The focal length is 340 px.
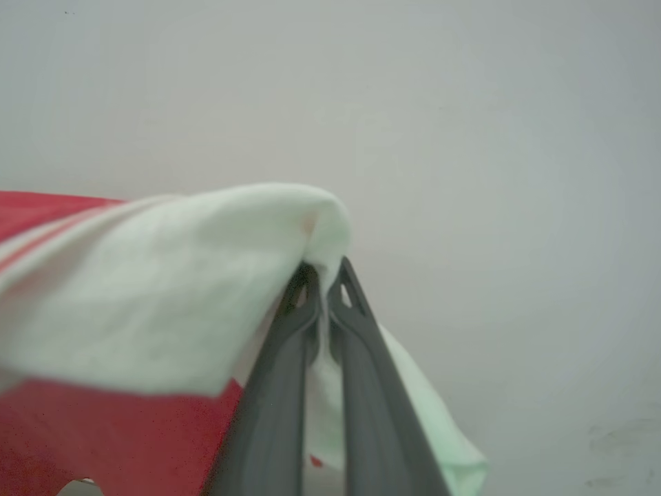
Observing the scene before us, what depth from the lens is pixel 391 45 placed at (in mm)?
257

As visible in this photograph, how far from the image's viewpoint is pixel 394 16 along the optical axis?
25.3 centimetres

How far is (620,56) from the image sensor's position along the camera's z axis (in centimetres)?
25.0

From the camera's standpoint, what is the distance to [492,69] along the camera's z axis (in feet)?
0.847

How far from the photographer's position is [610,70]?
252mm

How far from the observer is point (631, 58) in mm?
249

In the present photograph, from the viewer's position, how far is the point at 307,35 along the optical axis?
0.844ft

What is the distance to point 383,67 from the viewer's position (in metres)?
0.261

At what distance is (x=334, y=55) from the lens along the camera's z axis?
260mm
